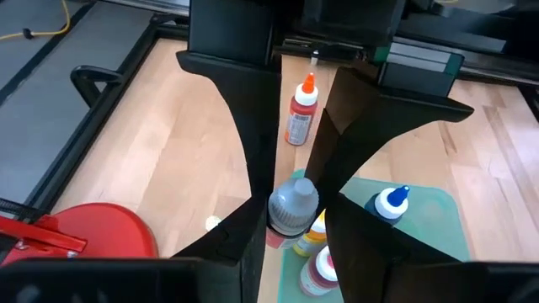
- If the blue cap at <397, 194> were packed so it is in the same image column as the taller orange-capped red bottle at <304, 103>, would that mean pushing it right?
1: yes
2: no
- 2
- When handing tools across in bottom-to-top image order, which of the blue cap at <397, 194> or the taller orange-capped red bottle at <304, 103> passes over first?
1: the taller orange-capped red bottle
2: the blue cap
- 2
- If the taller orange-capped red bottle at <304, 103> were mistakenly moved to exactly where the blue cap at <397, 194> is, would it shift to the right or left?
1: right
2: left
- 1
